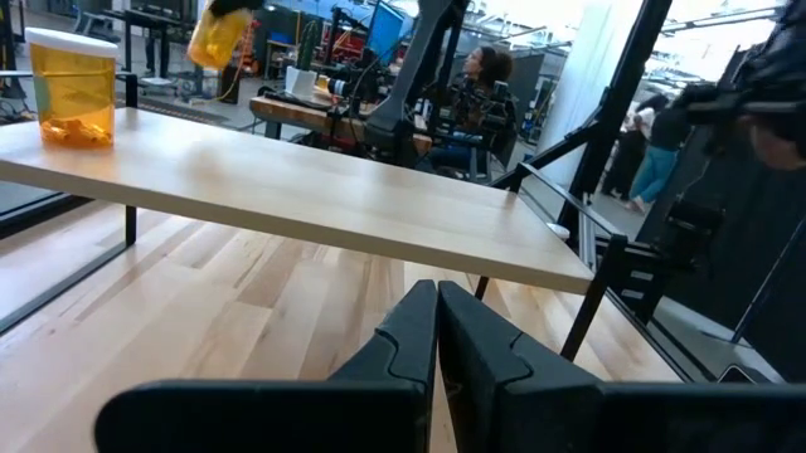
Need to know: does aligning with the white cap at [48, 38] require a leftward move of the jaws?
Yep
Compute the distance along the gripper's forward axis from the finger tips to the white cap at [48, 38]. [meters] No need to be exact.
It's 0.17m.
